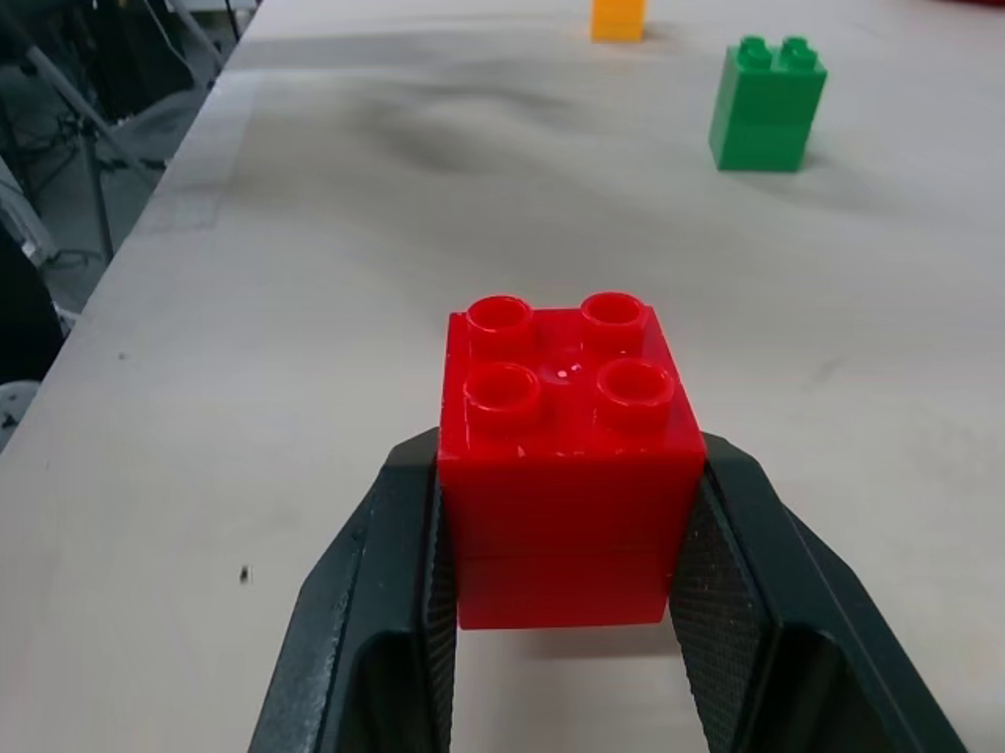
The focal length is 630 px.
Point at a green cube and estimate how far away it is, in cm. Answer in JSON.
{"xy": [767, 101], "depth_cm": 22.0}
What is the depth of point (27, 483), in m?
0.136
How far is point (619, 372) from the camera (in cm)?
7.6
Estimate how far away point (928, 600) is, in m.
0.109
